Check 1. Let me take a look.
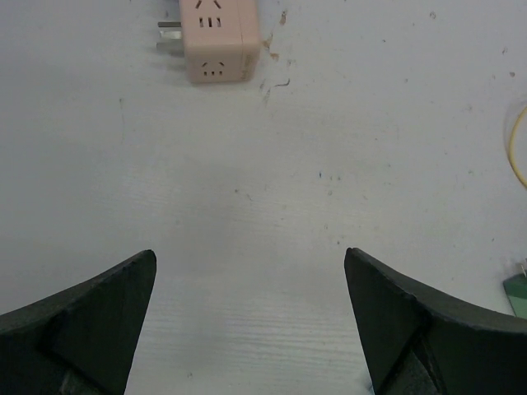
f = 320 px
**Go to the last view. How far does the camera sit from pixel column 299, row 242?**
28.2 cm.

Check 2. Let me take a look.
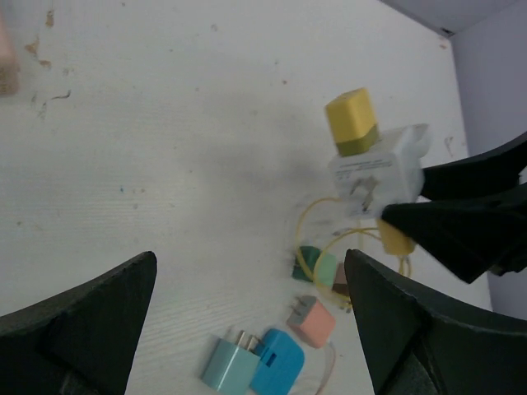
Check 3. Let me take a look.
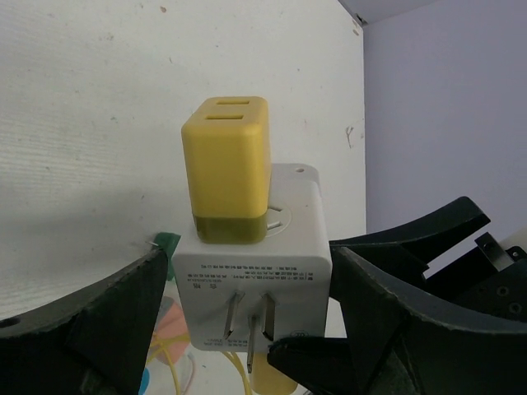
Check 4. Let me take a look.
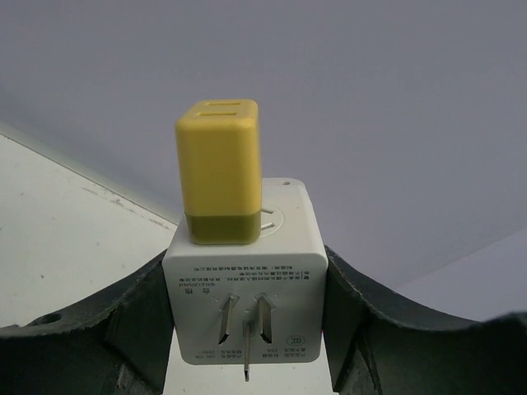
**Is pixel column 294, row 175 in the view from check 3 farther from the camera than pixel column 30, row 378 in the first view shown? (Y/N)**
Y.

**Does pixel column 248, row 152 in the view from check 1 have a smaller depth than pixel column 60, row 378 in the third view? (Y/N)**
N.

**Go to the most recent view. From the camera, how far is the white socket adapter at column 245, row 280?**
11.3 cm.

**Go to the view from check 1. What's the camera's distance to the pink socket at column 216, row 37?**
23.1 cm.

